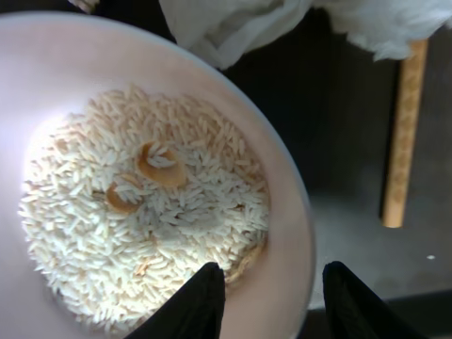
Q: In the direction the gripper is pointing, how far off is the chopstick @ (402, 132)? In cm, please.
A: 3.8
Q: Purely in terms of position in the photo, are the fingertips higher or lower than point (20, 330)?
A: Higher.
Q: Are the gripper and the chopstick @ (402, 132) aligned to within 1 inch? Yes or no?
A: No.
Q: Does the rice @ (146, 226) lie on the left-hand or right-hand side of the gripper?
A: left
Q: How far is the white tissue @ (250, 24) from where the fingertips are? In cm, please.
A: 7.9
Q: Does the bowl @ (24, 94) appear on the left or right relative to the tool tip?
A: left
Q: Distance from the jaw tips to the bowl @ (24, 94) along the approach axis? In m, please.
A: 0.023
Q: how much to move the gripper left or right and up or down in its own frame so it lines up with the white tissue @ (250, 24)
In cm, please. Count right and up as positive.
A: -0.5, 7.1
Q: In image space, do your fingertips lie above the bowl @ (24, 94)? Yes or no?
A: No.
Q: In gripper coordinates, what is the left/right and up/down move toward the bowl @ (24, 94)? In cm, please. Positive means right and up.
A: -7.5, 5.2
